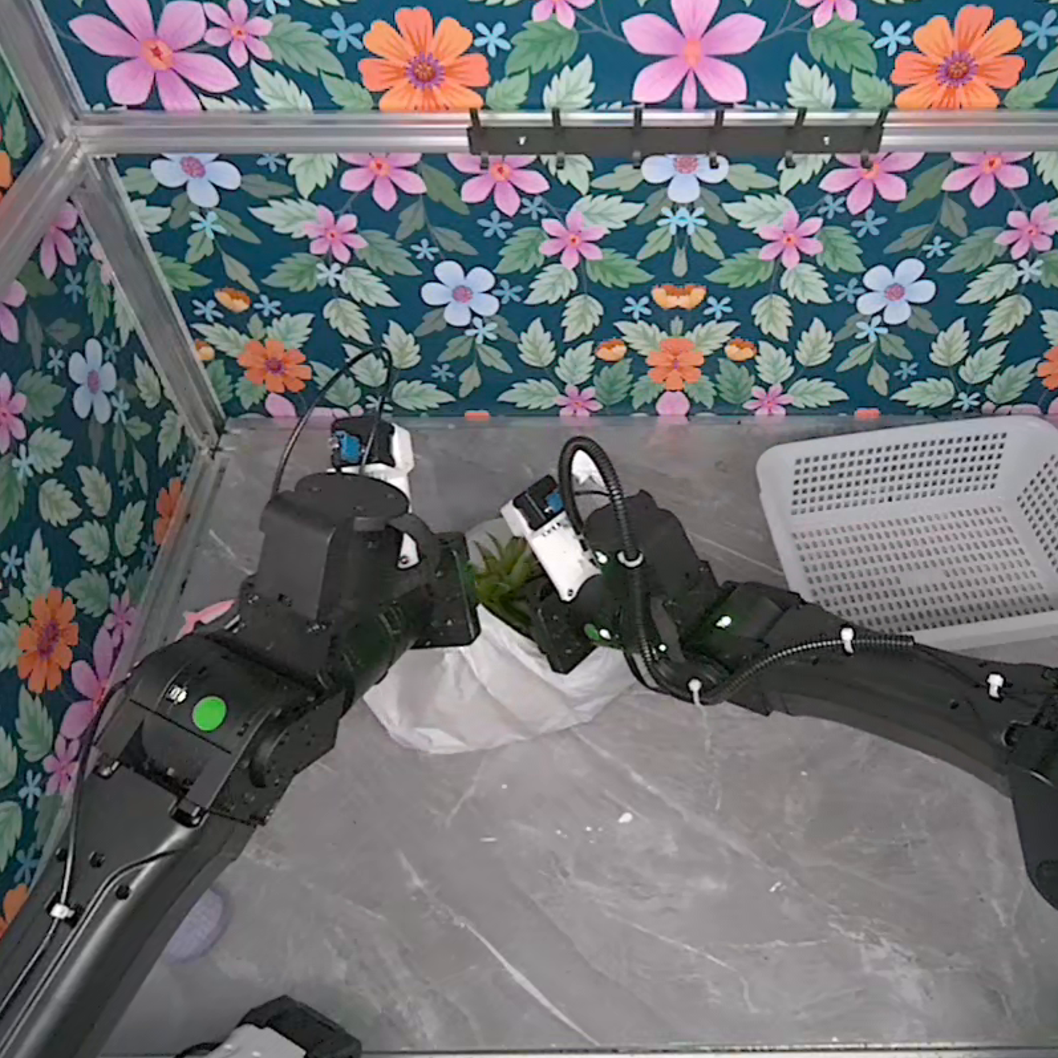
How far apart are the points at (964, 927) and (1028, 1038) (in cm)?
9.3
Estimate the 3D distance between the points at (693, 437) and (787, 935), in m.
0.605
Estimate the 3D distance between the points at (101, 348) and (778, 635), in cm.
82.2
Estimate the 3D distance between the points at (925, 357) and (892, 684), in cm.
71.8
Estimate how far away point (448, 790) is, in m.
0.925
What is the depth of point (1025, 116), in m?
0.956
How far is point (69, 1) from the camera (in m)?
0.864
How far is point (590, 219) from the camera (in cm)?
104.9
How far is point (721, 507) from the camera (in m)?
1.159
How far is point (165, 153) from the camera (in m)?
0.979
